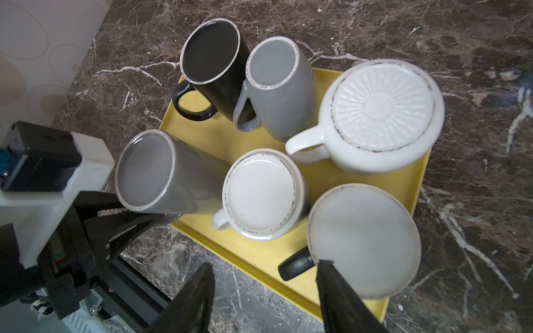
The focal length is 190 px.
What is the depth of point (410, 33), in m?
0.24
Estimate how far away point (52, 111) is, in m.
0.49
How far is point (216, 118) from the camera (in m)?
0.31
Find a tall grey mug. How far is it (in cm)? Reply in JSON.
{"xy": [146, 170], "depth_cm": 18.1}
